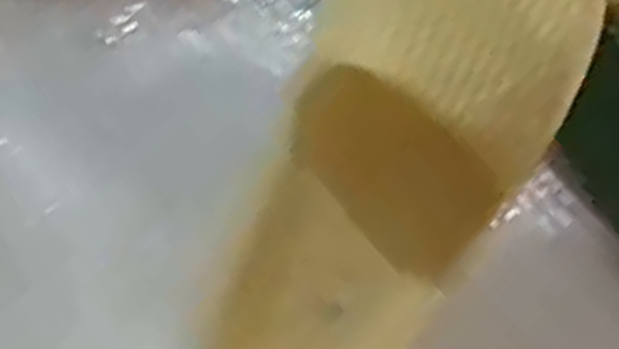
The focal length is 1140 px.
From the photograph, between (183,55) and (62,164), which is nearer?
(62,164)

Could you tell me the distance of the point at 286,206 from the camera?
43.5 centimetres

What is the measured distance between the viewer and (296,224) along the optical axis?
1.436ft

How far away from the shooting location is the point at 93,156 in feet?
1.900

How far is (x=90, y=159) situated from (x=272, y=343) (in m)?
0.181

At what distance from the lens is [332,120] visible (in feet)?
1.323

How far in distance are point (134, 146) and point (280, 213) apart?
175mm

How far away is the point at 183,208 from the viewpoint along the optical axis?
57.6 cm

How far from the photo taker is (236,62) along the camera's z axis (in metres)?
0.623

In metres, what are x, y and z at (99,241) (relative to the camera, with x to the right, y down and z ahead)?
(-0.099, 0.032, 0.544)

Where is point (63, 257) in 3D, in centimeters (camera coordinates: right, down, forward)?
(-11.4, 3.8, 53.4)

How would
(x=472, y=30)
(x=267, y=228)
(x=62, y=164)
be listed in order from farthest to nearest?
(x=62, y=164)
(x=267, y=228)
(x=472, y=30)

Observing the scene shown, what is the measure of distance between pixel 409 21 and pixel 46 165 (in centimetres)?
24.8

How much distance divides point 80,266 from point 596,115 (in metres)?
0.305

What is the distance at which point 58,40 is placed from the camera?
65.1 centimetres

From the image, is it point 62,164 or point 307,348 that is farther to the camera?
point 62,164

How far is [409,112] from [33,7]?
0.356 meters

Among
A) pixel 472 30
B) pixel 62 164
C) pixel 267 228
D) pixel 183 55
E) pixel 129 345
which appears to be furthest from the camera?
pixel 183 55

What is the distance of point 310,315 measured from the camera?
1.453 ft

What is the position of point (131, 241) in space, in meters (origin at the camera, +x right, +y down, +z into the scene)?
(-0.086, 0.032, 0.553)

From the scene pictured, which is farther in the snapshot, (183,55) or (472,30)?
(183,55)

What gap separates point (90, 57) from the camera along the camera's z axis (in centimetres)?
63.8
